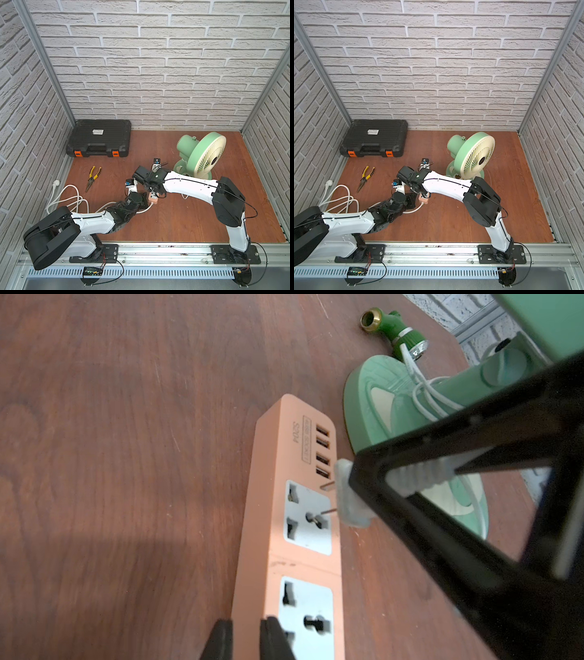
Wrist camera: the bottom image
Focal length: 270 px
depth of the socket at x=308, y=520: 15 cm
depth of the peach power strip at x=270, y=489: 15 cm
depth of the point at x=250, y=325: 22 cm
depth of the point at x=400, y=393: 29 cm
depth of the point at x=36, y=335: 12 cm
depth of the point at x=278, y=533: 13 cm
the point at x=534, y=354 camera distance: 23 cm
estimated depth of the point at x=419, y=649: 22 cm
